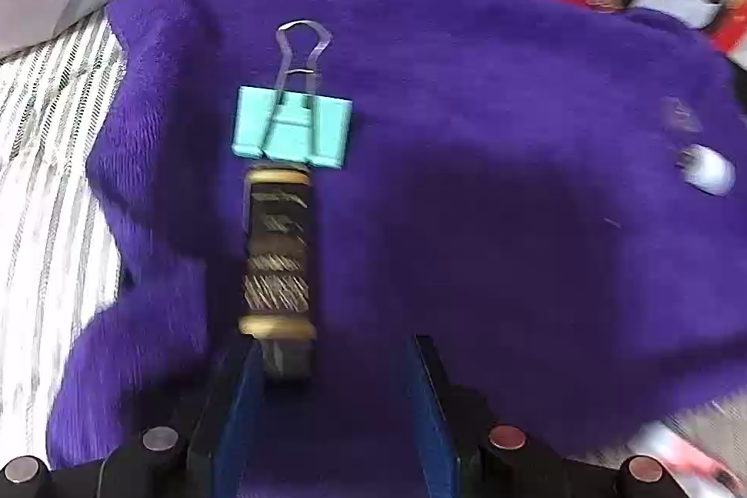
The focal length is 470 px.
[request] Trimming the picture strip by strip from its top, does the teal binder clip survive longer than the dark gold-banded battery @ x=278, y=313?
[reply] no
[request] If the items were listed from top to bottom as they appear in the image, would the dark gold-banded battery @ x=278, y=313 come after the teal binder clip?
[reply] yes
